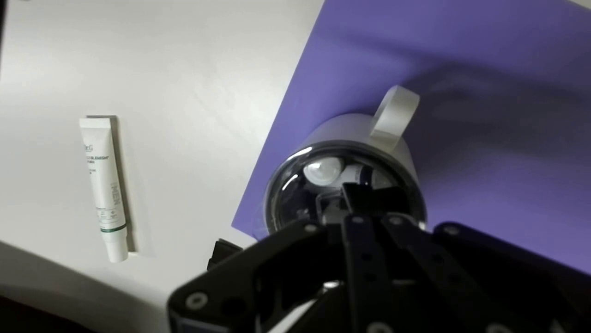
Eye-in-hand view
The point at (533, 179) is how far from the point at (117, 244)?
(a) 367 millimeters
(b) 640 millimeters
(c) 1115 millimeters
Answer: a
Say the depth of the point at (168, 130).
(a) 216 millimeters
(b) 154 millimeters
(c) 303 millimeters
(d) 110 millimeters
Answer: c
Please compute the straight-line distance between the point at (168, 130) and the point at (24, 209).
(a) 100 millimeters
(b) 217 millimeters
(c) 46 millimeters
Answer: b
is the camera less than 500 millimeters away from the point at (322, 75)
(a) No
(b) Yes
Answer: b
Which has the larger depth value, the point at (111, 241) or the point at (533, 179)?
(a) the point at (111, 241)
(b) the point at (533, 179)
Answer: a
